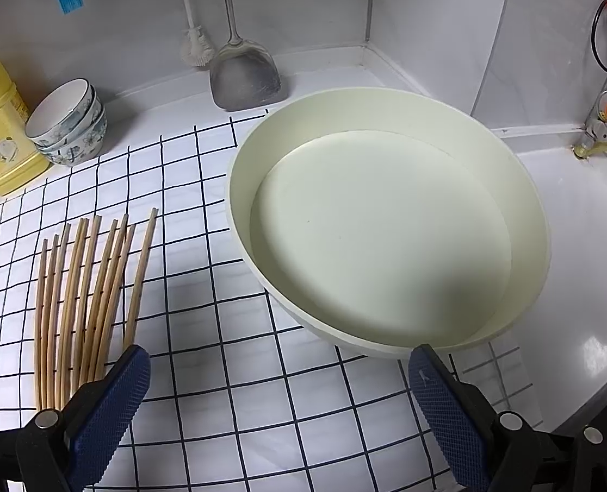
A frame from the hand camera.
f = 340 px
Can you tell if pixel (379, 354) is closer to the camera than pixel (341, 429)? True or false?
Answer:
true
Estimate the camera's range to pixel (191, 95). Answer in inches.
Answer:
approximately 19 in
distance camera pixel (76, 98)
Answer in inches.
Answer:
approximately 14 in
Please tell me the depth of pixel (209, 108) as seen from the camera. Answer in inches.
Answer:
approximately 18 in
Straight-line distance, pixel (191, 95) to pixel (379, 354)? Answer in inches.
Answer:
approximately 19 in
